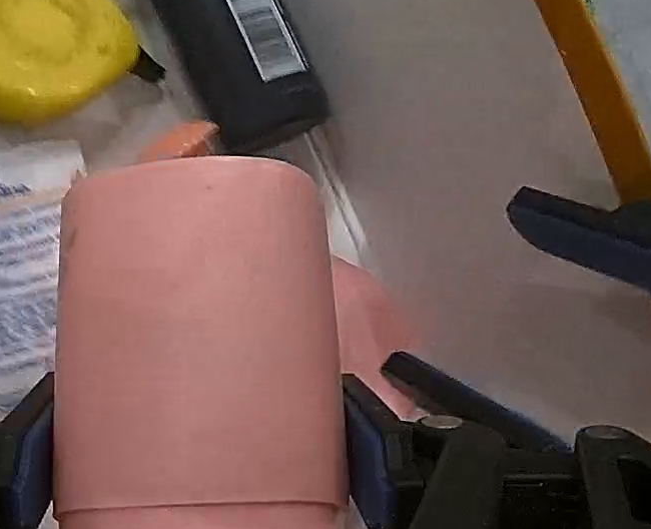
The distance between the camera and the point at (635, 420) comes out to 19.7cm.
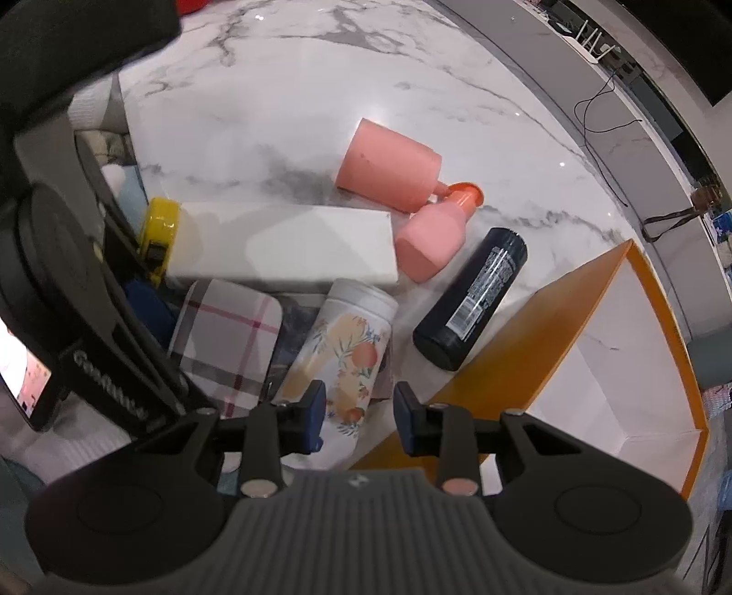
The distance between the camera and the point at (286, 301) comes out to 21.2cm.
